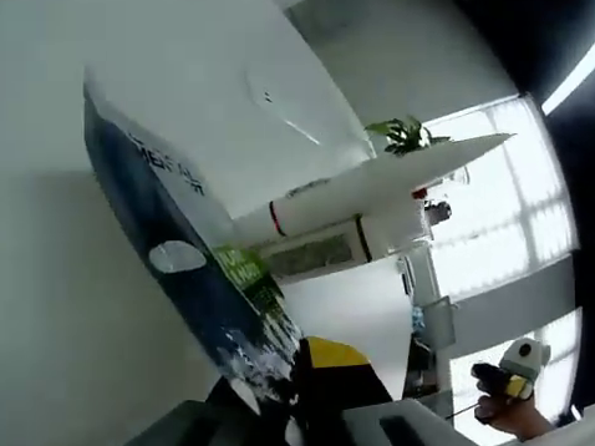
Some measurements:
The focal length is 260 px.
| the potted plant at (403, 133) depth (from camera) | 98 centimeters. |
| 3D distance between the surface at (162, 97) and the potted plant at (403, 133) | 102 centimeters. |
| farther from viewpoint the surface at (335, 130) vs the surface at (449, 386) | The surface at (449, 386). |
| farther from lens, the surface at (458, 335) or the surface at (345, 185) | The surface at (458, 335). |
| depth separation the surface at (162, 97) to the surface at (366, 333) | 22 centimeters. |
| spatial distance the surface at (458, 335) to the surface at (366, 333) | 249 centimeters. |
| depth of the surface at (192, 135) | 17 centimeters. |
